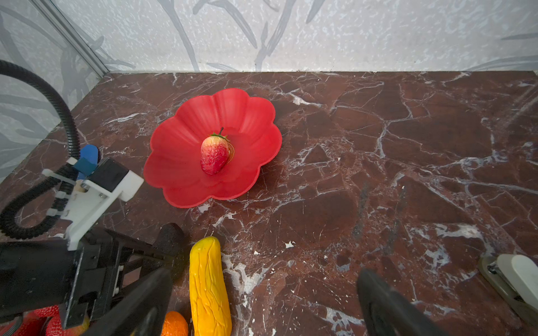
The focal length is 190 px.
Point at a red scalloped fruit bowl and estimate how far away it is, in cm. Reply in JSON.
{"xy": [234, 111], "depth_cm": 41.1}
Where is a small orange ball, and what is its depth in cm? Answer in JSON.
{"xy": [176, 326], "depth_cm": 22.6}
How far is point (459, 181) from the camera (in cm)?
28.6
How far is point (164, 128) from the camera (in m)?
0.39
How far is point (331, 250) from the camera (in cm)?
26.8
